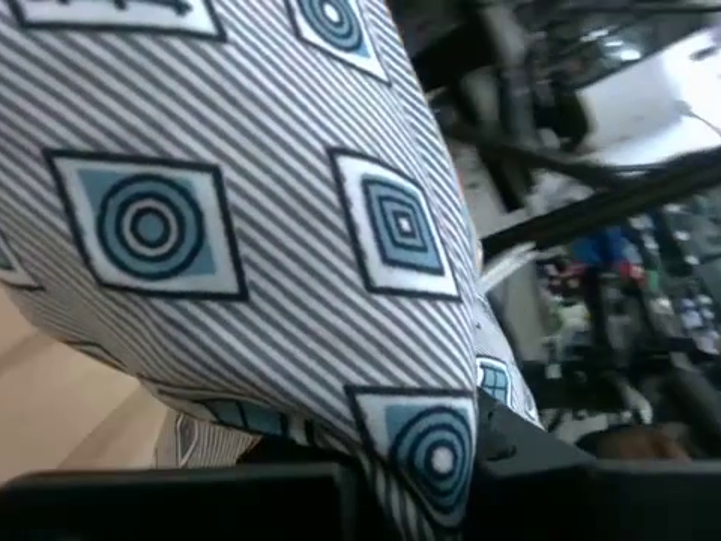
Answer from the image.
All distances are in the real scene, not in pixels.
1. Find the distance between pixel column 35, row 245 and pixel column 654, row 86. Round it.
189 in
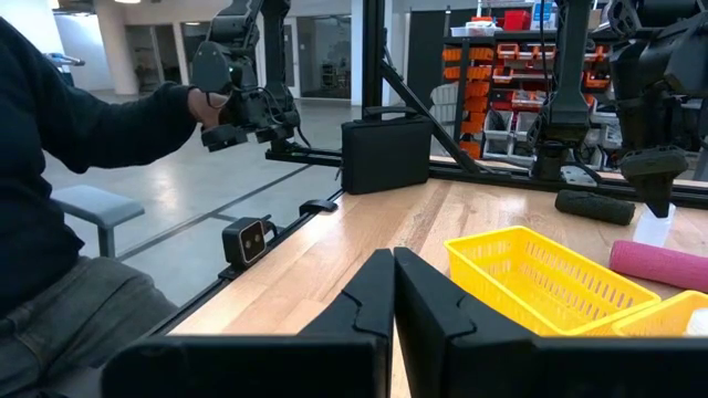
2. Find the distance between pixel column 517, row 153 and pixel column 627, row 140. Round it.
80 in
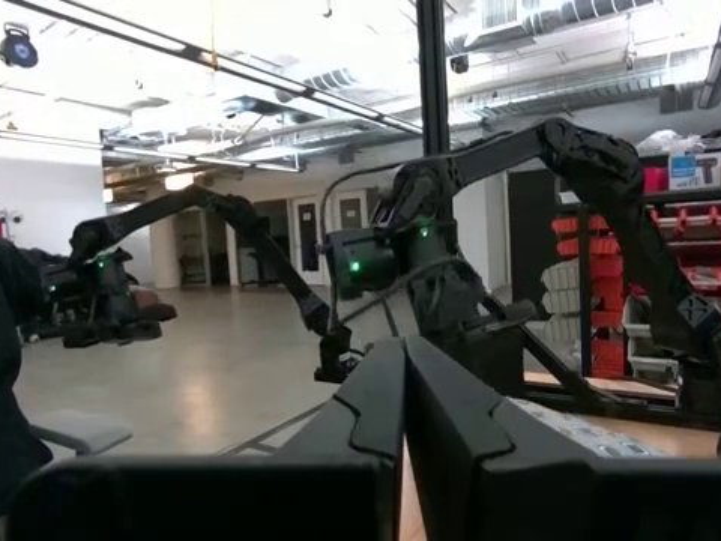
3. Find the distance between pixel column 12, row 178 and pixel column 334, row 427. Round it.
212 in
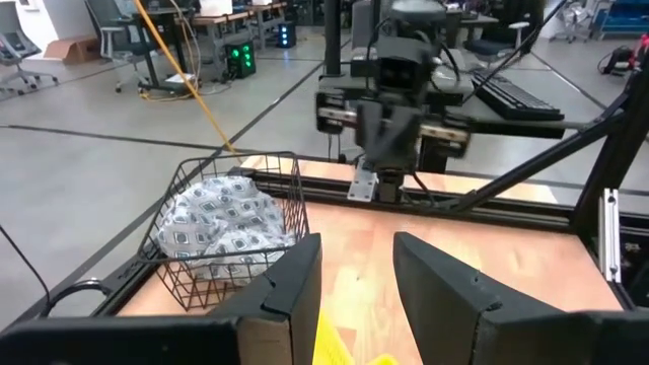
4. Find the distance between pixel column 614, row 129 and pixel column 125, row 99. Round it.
184 in
